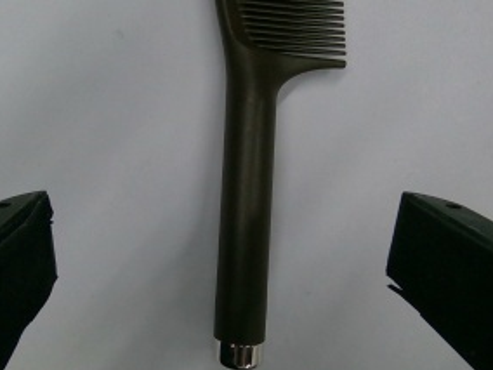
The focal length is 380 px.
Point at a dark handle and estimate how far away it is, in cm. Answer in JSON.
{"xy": [250, 96], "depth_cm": 13.5}
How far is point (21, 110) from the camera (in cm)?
14.8
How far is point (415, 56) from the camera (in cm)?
14.8
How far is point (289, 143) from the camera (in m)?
0.149
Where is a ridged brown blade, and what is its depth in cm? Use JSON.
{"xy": [294, 26], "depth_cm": 14.1}
